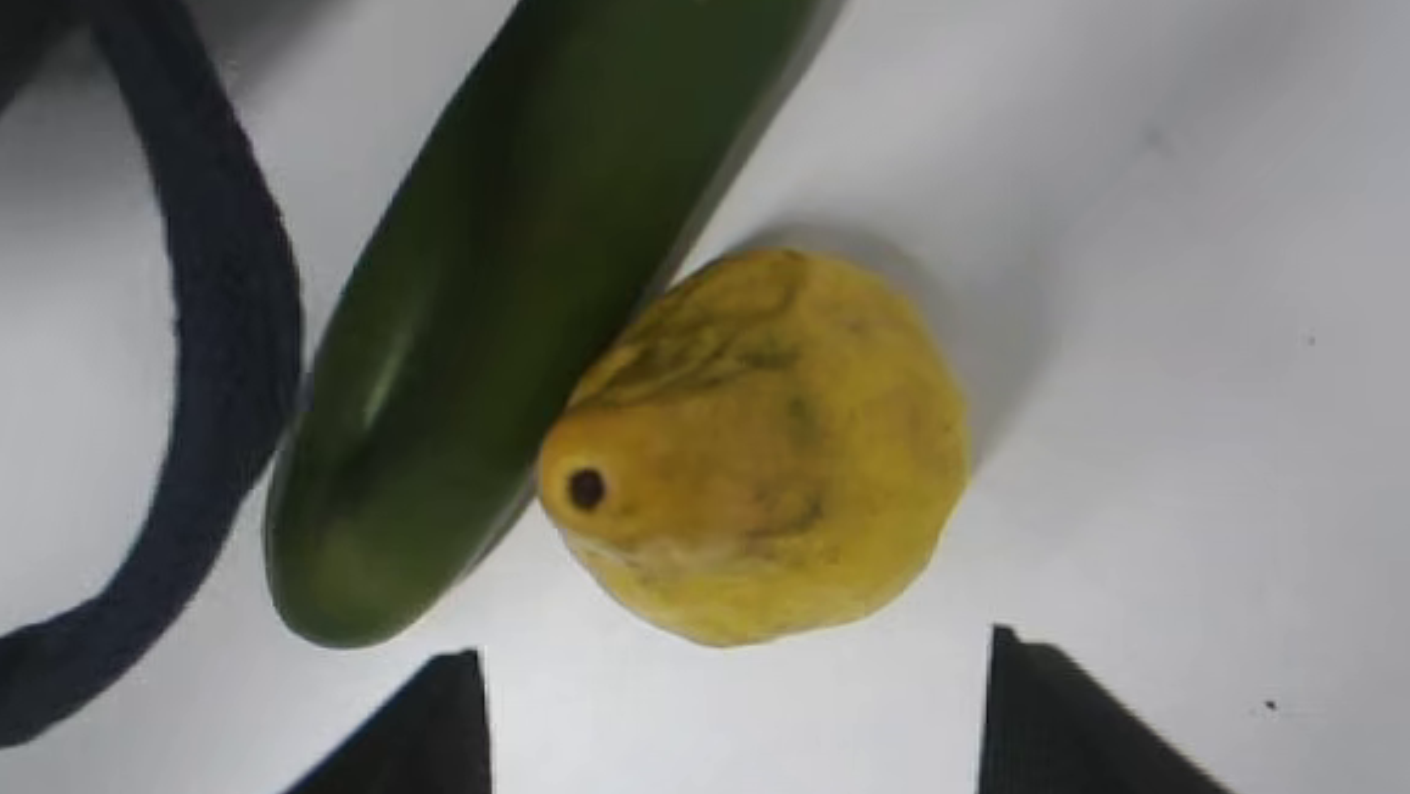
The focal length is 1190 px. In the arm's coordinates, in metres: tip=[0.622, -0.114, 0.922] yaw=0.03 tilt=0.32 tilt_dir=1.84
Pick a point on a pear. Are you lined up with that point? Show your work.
Pear: pixel (770, 442)
Where the gripper would land: (761, 599)
Offset right in the picture ≈ 0.002 m
Offset up in the picture ≈ 0.025 m
Picture right, in the arm's axes = (cos(yaw), sin(yaw)) = (cos(0.03), sin(0.03)) = (1.000, 0.030)
Picture up, in the arm's axes = (-sin(yaw), cos(yaw)) = (-0.030, 1.000)
Move = offset right × picture right + offset up × picture up = 0.002 × (1.000, 0.030) + 0.025 × (-0.030, 1.000) = (0.001, 0.025) m
New position = tip + move = (0.622, -0.114) + (0.001, 0.025) = (0.623, -0.089) m
Length of the move = √(0.001² + 0.025²) = 0.025 m
Lined up (within 0.02 m)? 0.025 ≥ 0.02, so no
